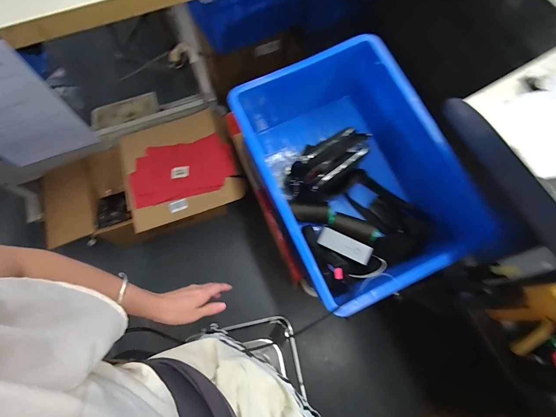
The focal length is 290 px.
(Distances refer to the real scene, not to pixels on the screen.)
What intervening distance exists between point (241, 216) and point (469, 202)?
2.394ft

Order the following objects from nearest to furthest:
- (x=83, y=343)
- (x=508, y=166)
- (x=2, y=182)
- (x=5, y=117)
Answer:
(x=83, y=343) → (x=508, y=166) → (x=5, y=117) → (x=2, y=182)

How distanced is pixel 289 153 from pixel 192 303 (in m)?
0.46

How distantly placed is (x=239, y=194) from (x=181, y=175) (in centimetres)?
19.3

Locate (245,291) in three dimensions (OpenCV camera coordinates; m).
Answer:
(-0.119, 0.304, 1.060)

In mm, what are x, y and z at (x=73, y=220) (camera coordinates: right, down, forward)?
(-817, 47, 1142)

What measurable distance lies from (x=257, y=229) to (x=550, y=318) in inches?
31.63

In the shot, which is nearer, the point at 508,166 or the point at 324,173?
the point at 508,166

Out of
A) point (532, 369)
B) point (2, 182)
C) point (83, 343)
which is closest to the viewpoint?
point (83, 343)

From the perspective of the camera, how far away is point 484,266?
0.57 metres

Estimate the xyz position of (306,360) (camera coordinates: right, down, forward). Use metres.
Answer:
(0.092, 0.496, 0.945)

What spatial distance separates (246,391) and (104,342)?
243 millimetres

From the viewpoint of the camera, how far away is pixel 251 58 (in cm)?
114.0

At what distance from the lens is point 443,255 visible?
1.773 feet

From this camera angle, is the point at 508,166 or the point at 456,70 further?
the point at 456,70

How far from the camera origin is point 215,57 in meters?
1.06

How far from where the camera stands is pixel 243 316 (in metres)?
1.03

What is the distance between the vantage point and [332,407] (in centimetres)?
90.4

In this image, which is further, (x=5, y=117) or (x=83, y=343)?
(x=5, y=117)

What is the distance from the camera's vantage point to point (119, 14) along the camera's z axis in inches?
20.79

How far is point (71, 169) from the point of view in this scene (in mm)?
1046

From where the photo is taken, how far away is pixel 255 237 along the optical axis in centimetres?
107.5

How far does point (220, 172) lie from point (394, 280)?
57.3 cm
